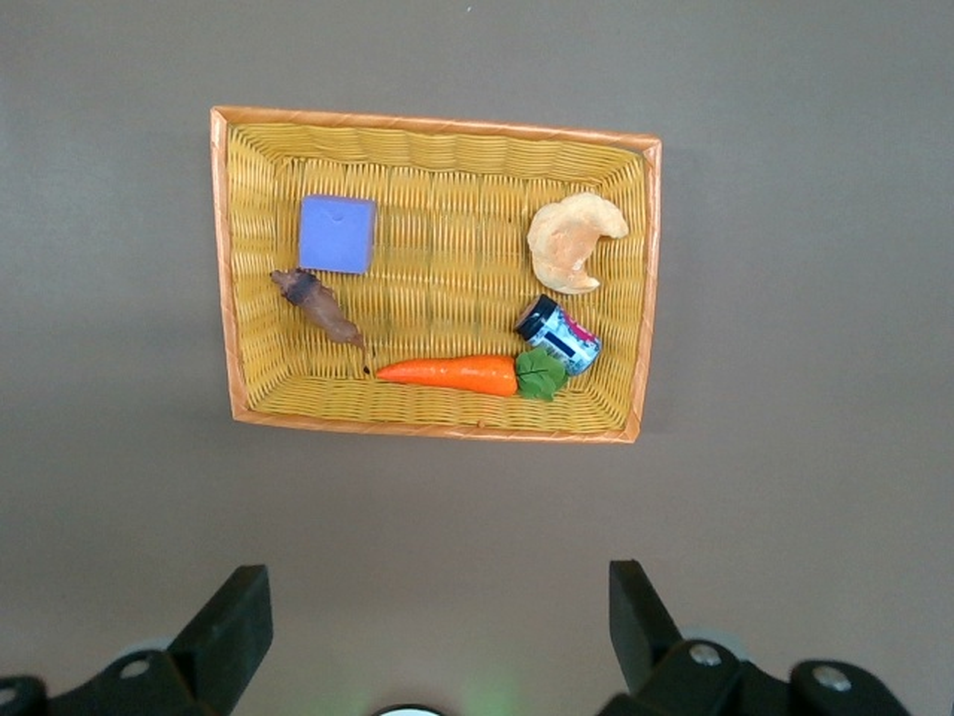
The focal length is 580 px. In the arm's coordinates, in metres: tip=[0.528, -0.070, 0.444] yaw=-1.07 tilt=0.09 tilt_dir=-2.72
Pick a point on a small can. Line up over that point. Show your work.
Small can: pixel (544, 324)
Going straight down, the gripper lands at: (468, 332)
Error right in the image ~ 0.074 m
Error up in the image ~ 0.014 m
Image right, in the arm's axes = (cos(yaw), sin(yaw)) = (cos(-1.07), sin(-1.07)) = (0.480, -0.877)
Image up, in the arm's axes = (-sin(yaw), cos(yaw)) = (0.877, 0.480)
Move = error right * image right + error up * image up = 0.074 * (0.480, -0.877) + 0.014 * (0.877, 0.480) = (0.048, -0.058) m
Target = tip + move = (0.528, -0.070) + (0.048, -0.058) = (0.576, -0.128) m
Length of the move = sqrt(0.048**2 + (-0.058)**2) = 0.075 m
Lined up to begin with (within 0.02 m)? 0.075 >= 0.02, so no
